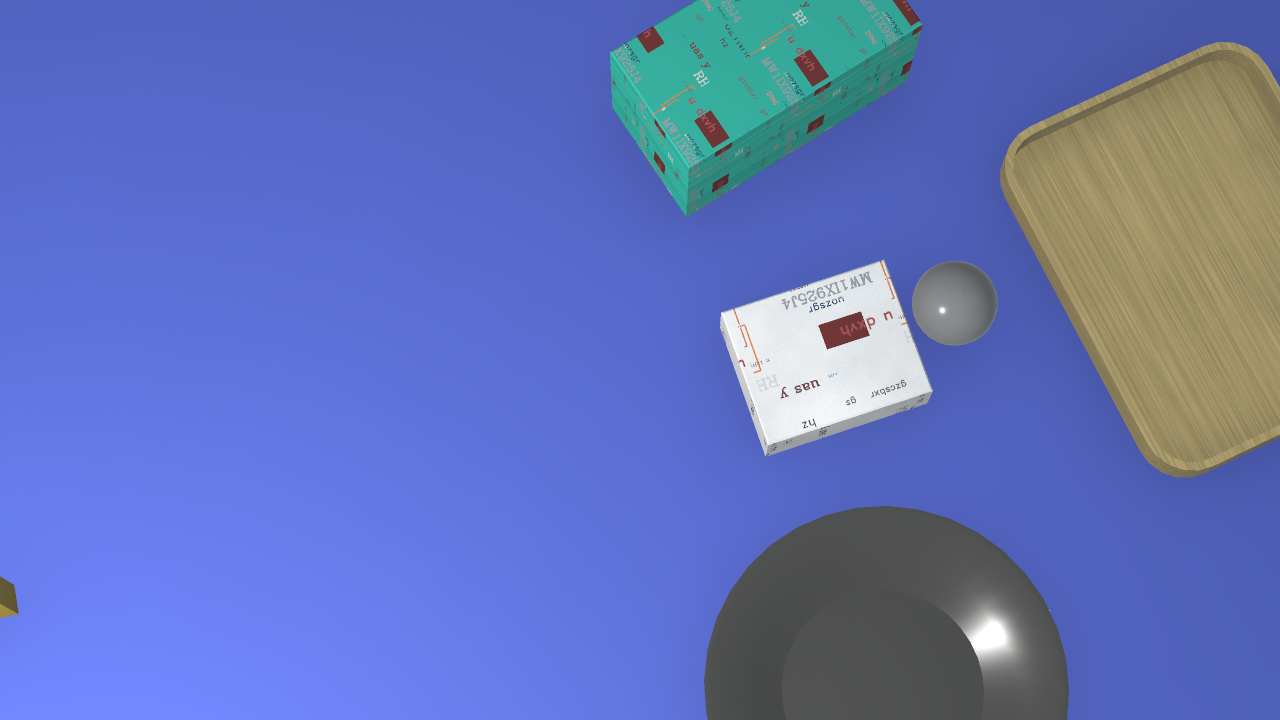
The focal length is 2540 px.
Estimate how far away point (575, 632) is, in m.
1.174
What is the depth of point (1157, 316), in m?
1.205
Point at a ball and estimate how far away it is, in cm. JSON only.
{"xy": [954, 303], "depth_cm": 116.9}
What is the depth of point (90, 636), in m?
1.174
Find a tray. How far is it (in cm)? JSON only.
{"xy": [1168, 248], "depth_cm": 121.2}
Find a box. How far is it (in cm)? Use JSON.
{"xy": [753, 83], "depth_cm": 115.4}
